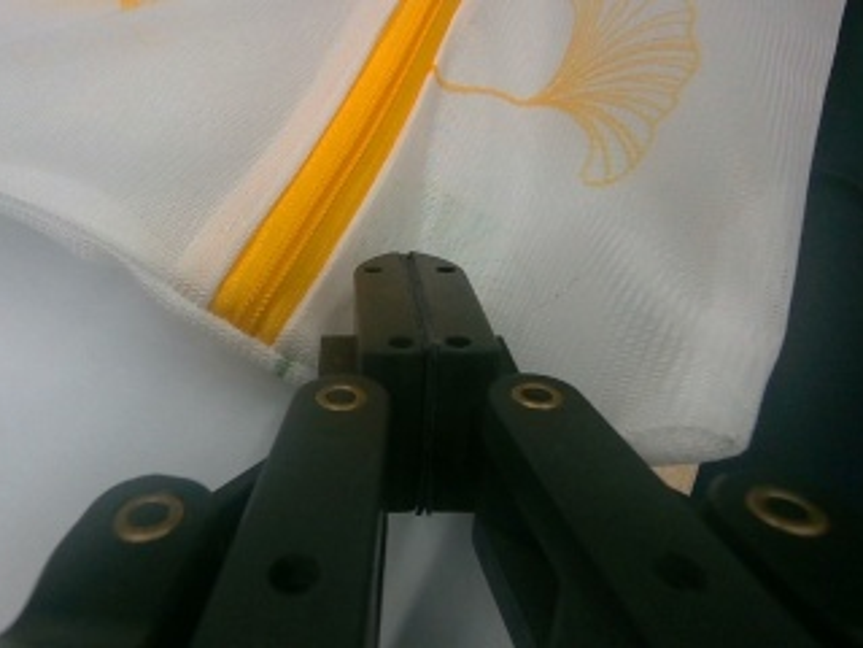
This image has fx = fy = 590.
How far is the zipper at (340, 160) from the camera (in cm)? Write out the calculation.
True span: about 1.3 cm
Edge pixels: (316, 145), (373, 181)
Apparent span = sqrt((373 - 316)^2 + (181 - 145)^2) = 67 px
Depth = focal length * true span / apparent span = 590 * 1.3 / 67 = 11.4 cm
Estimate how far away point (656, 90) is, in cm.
12.4
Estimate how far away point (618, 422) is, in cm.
9.4
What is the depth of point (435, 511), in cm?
8.3
